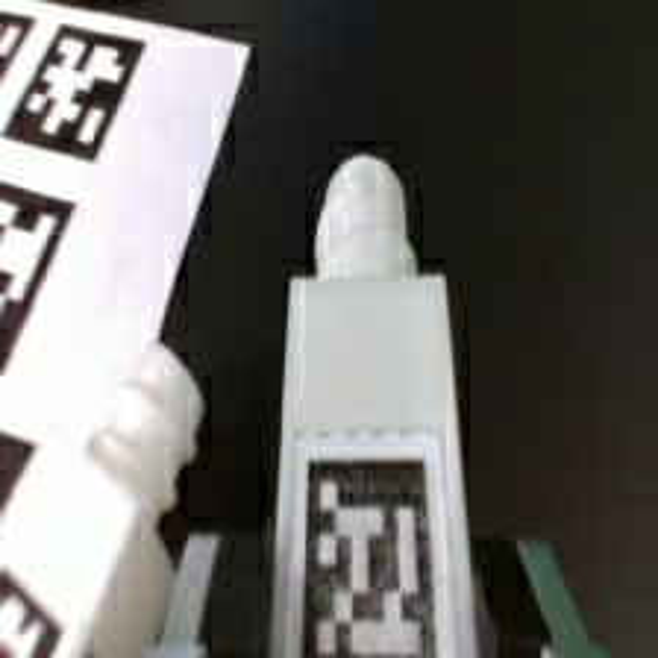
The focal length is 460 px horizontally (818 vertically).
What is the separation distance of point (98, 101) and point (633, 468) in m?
0.221

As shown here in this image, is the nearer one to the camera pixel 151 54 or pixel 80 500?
pixel 80 500

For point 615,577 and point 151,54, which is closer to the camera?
point 615,577

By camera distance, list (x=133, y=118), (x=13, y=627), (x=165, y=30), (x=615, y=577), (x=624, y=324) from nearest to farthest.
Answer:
(x=13, y=627) → (x=615, y=577) → (x=624, y=324) → (x=133, y=118) → (x=165, y=30)

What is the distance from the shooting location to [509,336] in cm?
16.0

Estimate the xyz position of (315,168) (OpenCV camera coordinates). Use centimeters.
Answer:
(-0.7, -3.6, 19.0)

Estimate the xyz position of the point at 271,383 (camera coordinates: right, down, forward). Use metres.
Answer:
(-0.021, 0.011, 0.155)

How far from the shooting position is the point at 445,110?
0.660 ft

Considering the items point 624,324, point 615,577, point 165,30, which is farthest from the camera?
point 165,30

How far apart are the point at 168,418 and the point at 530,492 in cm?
10.6

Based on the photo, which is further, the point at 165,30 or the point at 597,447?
the point at 165,30

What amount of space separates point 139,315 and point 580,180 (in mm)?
170

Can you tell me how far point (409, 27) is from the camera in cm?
22.3

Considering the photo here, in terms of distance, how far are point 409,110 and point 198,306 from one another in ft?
0.332

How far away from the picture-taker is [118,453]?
120 mm

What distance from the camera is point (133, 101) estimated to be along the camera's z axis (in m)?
0.206

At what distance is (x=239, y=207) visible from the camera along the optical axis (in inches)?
7.22

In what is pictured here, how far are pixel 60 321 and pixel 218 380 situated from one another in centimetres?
6.0

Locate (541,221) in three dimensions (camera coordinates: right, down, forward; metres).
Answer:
(0.079, -0.022, 0.178)

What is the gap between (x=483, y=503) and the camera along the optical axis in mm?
140

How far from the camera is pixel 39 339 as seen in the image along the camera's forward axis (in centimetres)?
16.2

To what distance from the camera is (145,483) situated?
122 millimetres
